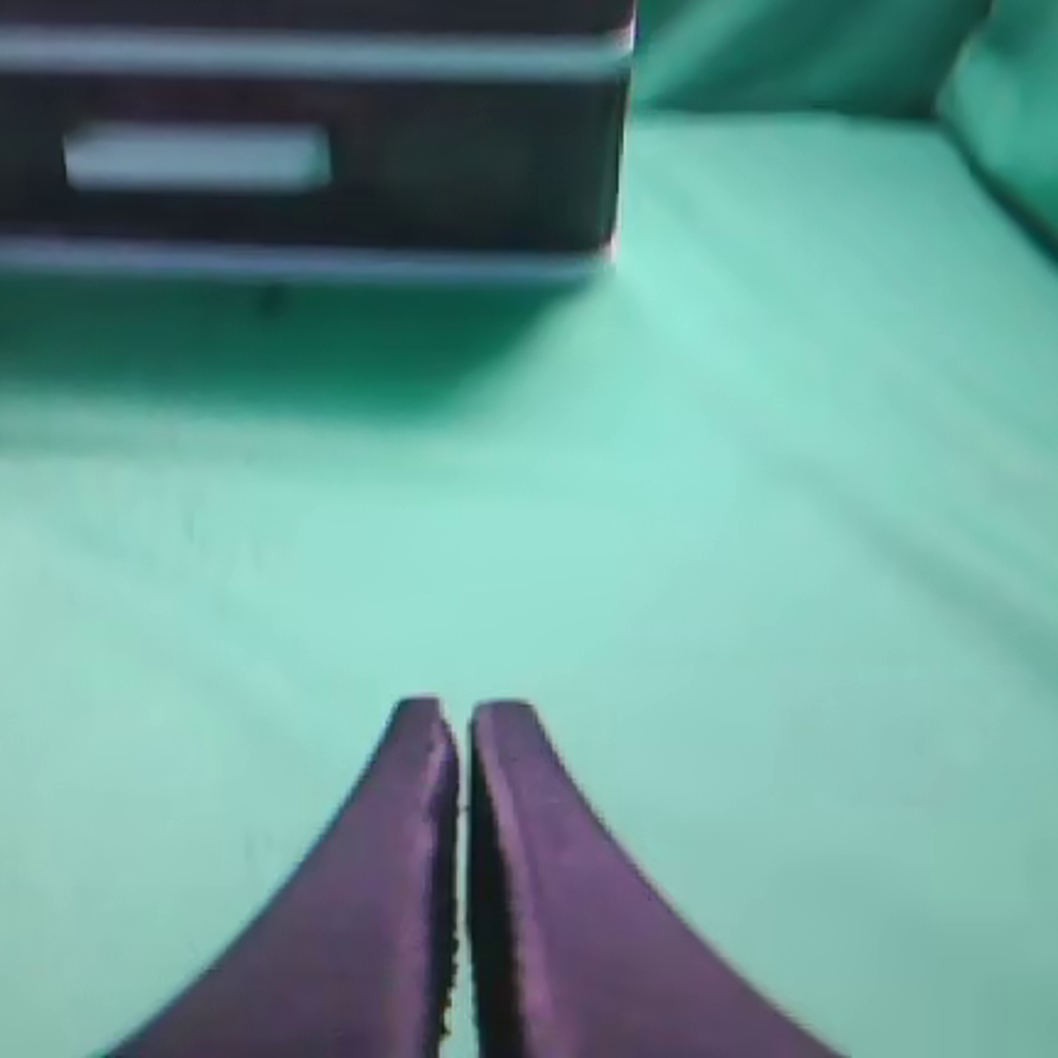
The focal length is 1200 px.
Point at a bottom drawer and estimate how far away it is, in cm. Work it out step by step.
Pixel: (406, 168)
Opposite edges: (224, 252), (227, 80)
Size in the image = sqrt((227 - 224)^2 + (252 - 80)^2) = 172 px
True size ≈ 7.2 cm
Distance from the camera = focal length * true size / size in the image = 1200 * 7.2 / 172 = 50.2 cm
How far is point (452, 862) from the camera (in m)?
0.096
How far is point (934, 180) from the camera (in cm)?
58.3
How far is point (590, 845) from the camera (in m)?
0.087
